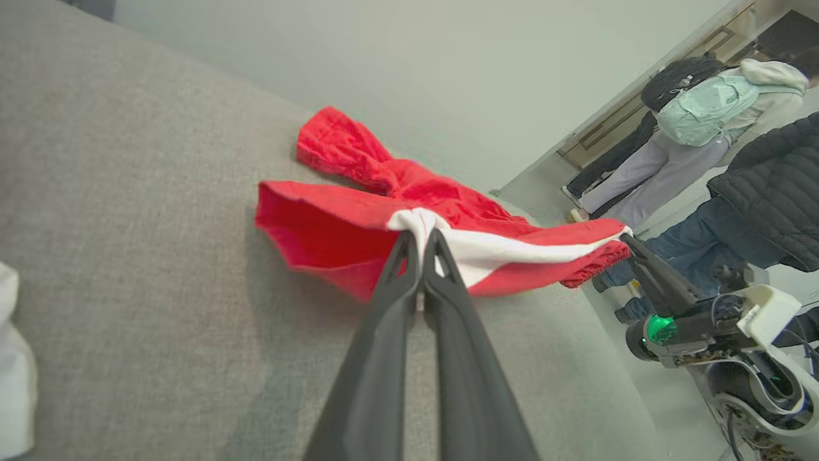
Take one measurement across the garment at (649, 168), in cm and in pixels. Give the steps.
True size ≈ 29.8 cm
Opposite edges: (636, 152), (674, 197)
Size in pixels = √((674 - 636)² + (197 - 152)²) = 59 px
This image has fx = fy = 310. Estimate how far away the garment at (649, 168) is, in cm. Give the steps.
Distance = focal length × true size / size in pixels = 310 × 29.8 / 59 = 156.6 cm
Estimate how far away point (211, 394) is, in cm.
12.9
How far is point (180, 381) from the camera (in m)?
0.124
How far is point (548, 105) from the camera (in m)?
0.720
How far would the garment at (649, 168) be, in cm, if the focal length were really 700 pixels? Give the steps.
Distance = focal length × true size / size in pixels = 700 × 29.8 / 59 = 353.6 cm
